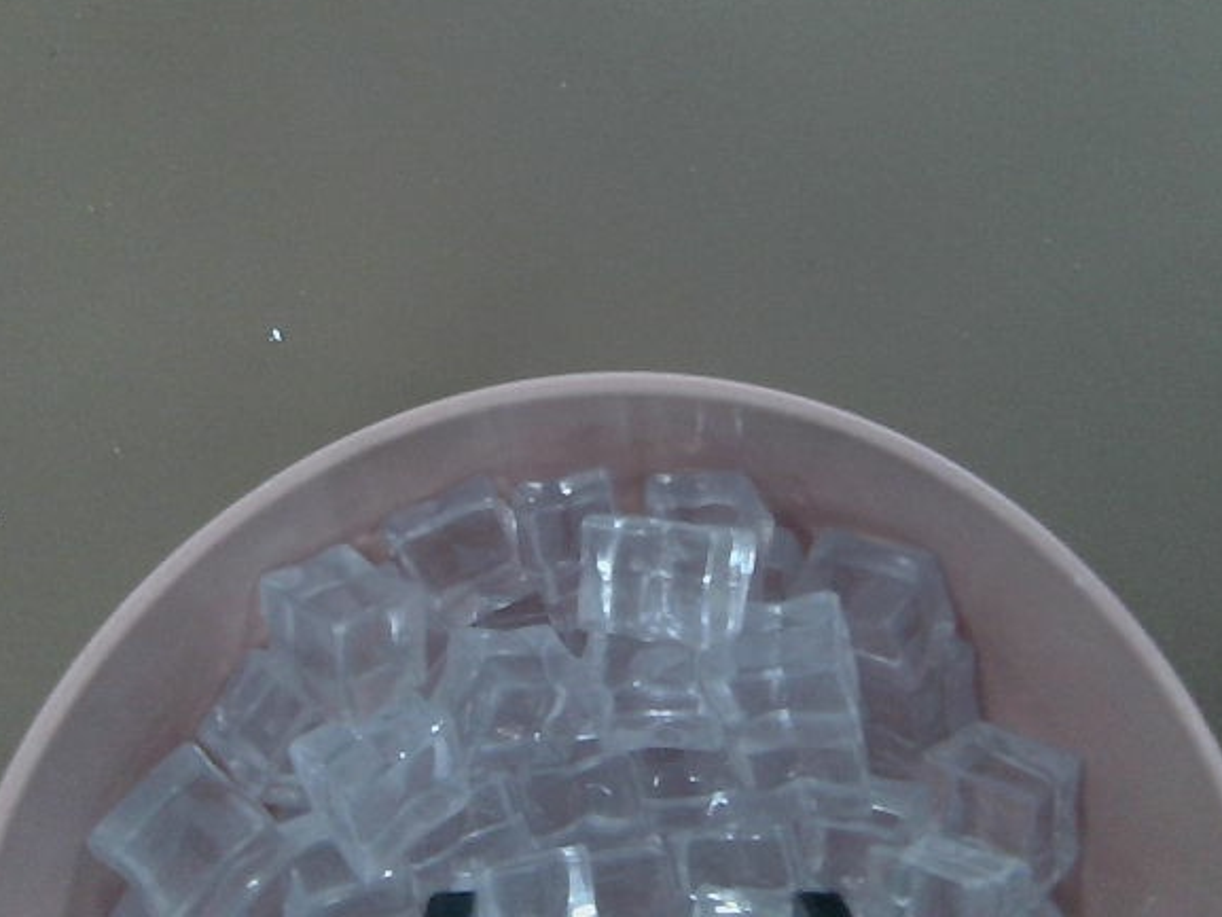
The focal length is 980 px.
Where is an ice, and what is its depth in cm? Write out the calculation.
Position in the image: (657, 579)
Edge pixels: (582, 572), (746, 590)
Apparent span = sqrt((746 - 582)**2 + (590 - 572)**2) = 165 px
True span ~ 2.9 cm
Depth = focal length * true span / apparent span = 980 * 2.9 / 165 = 17.2 cm
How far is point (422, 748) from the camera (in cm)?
17.5
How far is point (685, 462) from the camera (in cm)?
17.3
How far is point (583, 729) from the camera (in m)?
0.182
